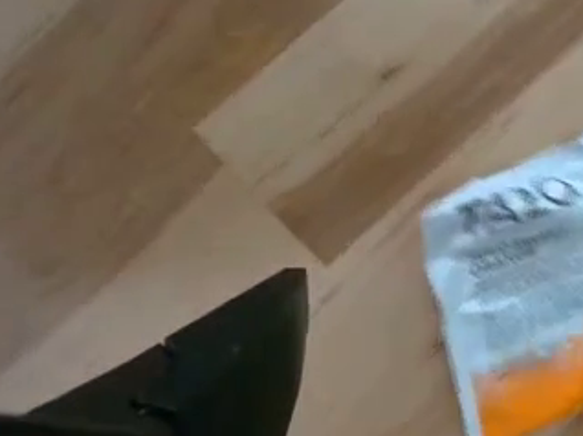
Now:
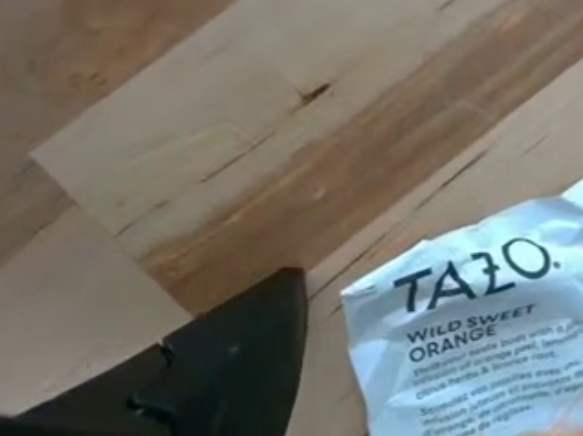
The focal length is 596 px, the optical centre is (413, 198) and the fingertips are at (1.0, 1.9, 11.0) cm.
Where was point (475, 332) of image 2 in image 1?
[519, 251]
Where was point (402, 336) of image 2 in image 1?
[464, 254]
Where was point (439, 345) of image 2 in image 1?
[492, 261]
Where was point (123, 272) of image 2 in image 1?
[259, 214]
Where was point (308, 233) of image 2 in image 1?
[392, 177]
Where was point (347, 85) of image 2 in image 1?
[412, 66]
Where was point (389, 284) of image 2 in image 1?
[453, 212]
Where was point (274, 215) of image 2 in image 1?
[364, 166]
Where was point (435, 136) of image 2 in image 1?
[480, 100]
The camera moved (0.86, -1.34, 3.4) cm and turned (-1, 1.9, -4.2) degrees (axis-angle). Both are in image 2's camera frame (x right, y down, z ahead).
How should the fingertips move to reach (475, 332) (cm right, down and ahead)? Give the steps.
Match in image 1: (519, 251)
Lens distortion: small
Without the rotation = (519, 251) rotated by (1, -1.9, 4.2) degrees = (495, 247)
Parallax in y = 247 − 332 = -85 px
Pixels from centre = 247 − 198 = 49 px
Depth = (focal length × move down − pixels from centre × move ahead) ÷ parallax = (596 × (-1.34) − 49 × 3.4) ÷ (-85) = (-798.64 − 166.6) ÷ (-85) = -965.24 ÷ (-85) = 11.4 cm
Right of the camera = (x − centre x) × depth ÷ focal length = (475 − 413) × 11.4 ÷ 596 = 1.2 cm
Down from the camera = (y − centre y) × depth ÷ focal length = (332 − 198) × 11.4 ÷ 596 = 2.6 cm
From the fingertips = (right, down, depth) − fingertips = (1.2, 2.6, 11.4) − (1.0, 1.9, 11.0) = (0.2, 0.7, 0.4) cm
Between the fingers? yes
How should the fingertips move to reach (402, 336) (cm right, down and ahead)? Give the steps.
Match in image 1: (464, 254)
Lens distortion: small
Without the rotation = (464, 254) rotated by (1, -1.9, 4.2) degrees = (440, 246)
Parallax in y = 246 − 336 = -90 px
Pixels from centre = 246 − 198 = 48 px
Depth = (focal length × move down − pixels from centre × move ahead) ÷ parallax = (596 × (-1.34) − 48 × 3.4) ÷ (-90) = (-798.64 − 163.2) ÷ (-90) = -961.84 ÷ (-90) = 10.7 cm
Right of the camera = (x − centre x) × depth ÷ focal length = (402 − 413) × 10.7 ÷ 596 = -0.2 cm
Down from the camera = (y − centre y) × depth ÷ focal length = (336 − 198) × 10.7 ÷ 596 = 2.5 cm
From the fingertips = (right, down, depth) − fingertips = (-0.2, 2.5, 10.7) − (1.0, 1.9, 11.0) = (-1.2, 0.6, -0.3) cm
Between the fingers? yes
